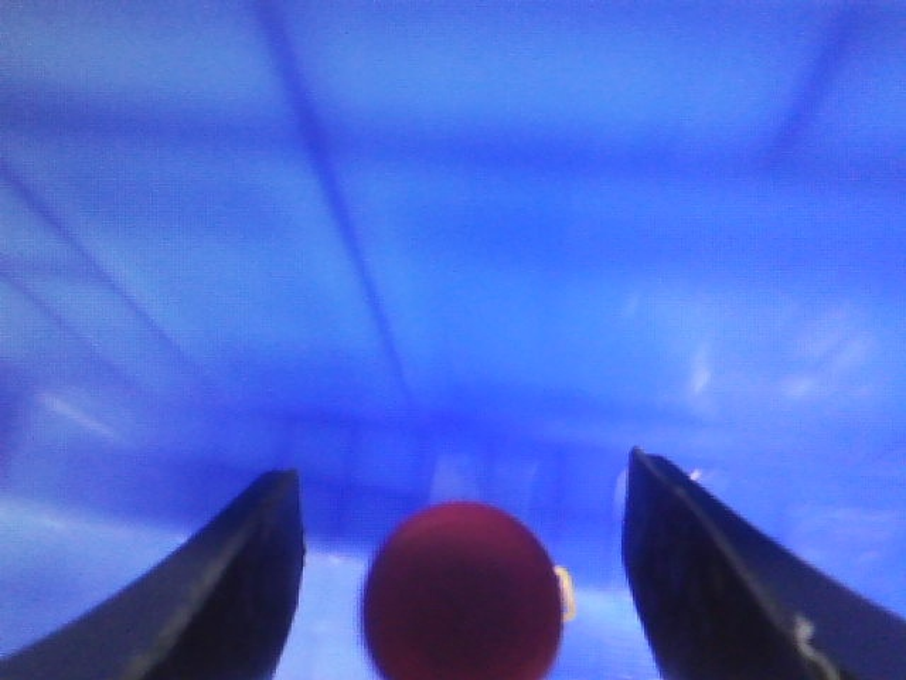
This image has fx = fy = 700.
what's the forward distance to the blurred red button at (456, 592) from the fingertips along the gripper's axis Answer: 15 millimeters.
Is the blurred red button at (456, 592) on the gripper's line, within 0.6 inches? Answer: No.
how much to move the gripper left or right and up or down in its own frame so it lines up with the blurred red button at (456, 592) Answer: Left 1 millimeter; down 30 millimeters.
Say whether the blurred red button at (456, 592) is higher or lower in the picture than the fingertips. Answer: In the picture, the blurred red button at (456, 592) appears lower than the fingertips.
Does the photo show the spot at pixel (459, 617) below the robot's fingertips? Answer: Yes.
